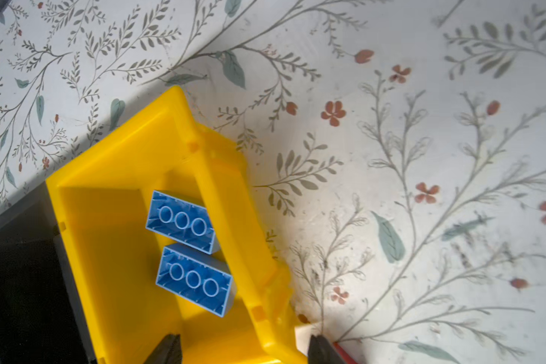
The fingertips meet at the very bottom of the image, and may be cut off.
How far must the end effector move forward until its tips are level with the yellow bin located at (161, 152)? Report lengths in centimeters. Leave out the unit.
12.1
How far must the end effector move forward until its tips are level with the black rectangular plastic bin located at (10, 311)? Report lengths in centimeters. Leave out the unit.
10.0
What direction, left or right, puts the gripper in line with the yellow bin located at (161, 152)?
left
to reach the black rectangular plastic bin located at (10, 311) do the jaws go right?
no
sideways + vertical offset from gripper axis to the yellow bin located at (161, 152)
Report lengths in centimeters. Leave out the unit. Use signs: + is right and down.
-6.5, -3.7
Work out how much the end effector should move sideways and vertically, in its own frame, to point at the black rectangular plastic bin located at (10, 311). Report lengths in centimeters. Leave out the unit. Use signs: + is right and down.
-21.5, 9.4
